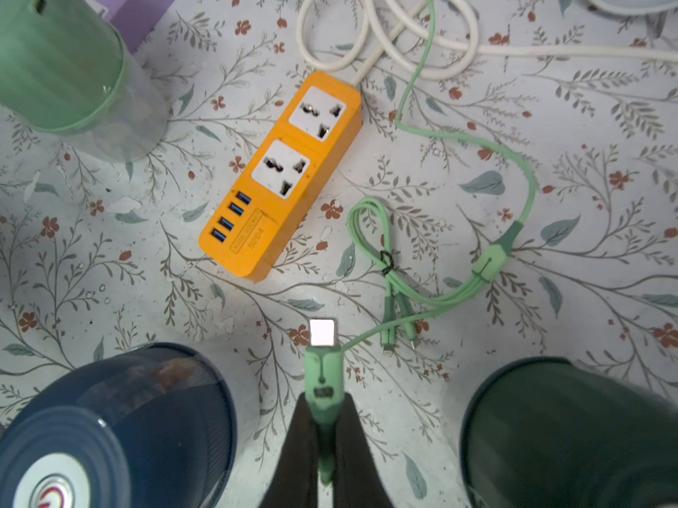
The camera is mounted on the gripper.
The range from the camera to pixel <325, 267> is 0.23m.
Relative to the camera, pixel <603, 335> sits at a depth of 0.21m.
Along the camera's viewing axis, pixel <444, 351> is 0.21m out.
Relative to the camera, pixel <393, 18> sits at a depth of 0.26m.
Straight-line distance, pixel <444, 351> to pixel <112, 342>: 0.26m.
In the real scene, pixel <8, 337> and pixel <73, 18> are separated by 0.24m, point to point.
